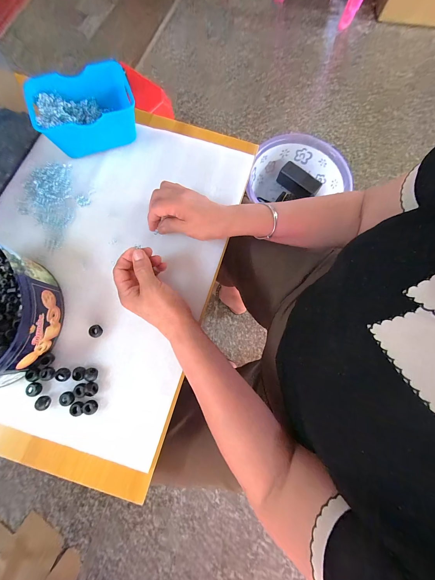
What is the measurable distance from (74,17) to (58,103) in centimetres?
164.0

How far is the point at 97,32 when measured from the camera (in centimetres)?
138.1

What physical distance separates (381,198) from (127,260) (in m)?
0.347

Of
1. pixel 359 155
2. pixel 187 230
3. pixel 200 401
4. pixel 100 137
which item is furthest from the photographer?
pixel 359 155

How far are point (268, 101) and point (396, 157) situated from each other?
0.653 meters

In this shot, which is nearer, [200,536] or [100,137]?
[100,137]

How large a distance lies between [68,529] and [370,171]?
175.9 cm

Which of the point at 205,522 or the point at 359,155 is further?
the point at 359,155

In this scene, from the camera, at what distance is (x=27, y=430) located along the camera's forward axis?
28.9 cm

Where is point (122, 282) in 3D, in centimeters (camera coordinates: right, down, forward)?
(-12.2, -0.9, 29.0)

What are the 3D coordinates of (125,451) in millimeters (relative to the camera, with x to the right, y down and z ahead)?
(-119, 209, 289)

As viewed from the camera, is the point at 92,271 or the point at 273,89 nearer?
the point at 92,271

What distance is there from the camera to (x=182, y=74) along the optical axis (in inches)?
44.62

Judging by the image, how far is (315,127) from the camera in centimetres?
110.7

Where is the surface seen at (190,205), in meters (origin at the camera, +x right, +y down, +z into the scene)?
(-0.038, -0.116, 0.314)

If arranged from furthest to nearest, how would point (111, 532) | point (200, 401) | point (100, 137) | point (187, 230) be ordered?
point (111, 532), point (100, 137), point (187, 230), point (200, 401)

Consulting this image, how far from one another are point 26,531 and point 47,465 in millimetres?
850

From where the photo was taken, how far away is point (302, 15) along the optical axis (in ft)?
4.132

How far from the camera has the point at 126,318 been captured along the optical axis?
1.101 feet

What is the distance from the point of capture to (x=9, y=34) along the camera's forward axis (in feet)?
4.263

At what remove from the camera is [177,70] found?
1.121 metres

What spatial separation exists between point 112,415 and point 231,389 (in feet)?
0.539

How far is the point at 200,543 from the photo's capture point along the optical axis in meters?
0.696
